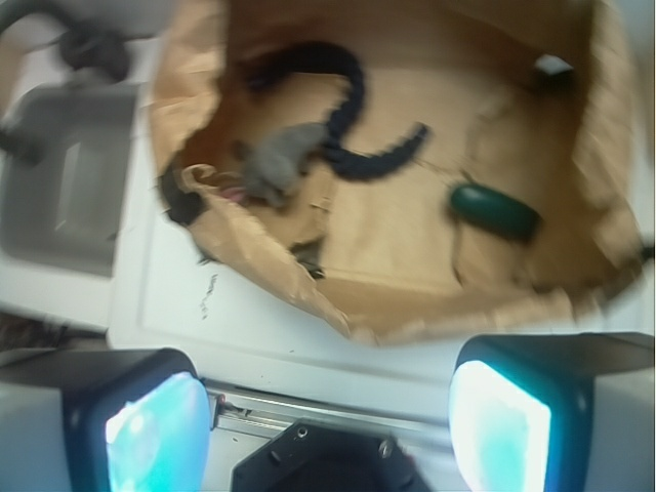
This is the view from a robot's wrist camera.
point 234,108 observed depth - 27.3 cm
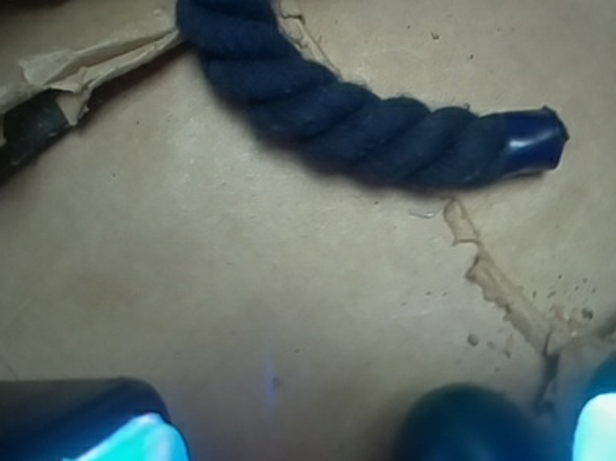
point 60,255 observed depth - 11.0 cm
